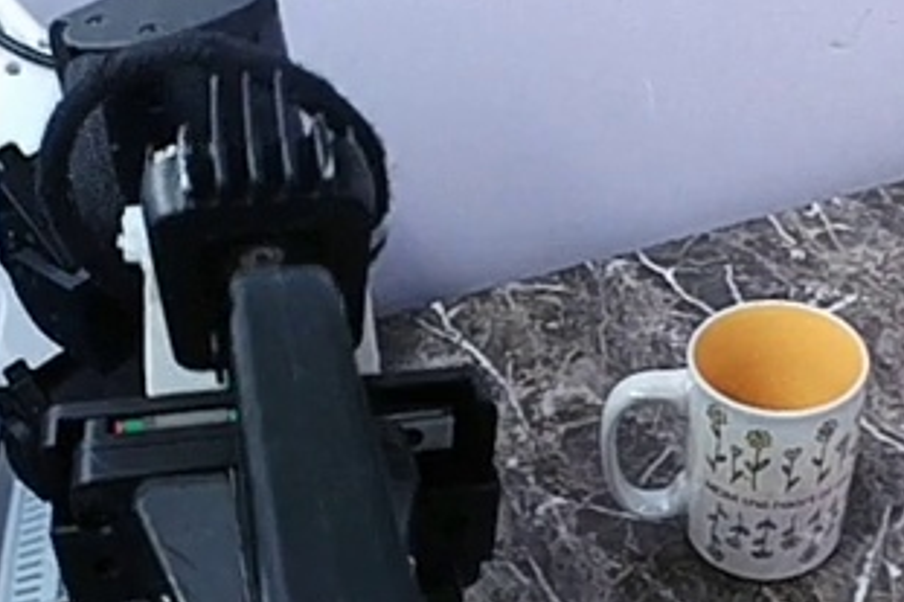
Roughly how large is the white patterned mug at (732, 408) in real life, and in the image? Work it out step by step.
True size ≈ 13.2 cm
Endpoints: (708, 561), (750, 302)
Size in pixels = √((750 - 708)² + (561 - 302)²) = 262 px
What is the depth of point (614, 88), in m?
0.731
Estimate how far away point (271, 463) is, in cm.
8.6
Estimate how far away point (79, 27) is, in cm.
25.0
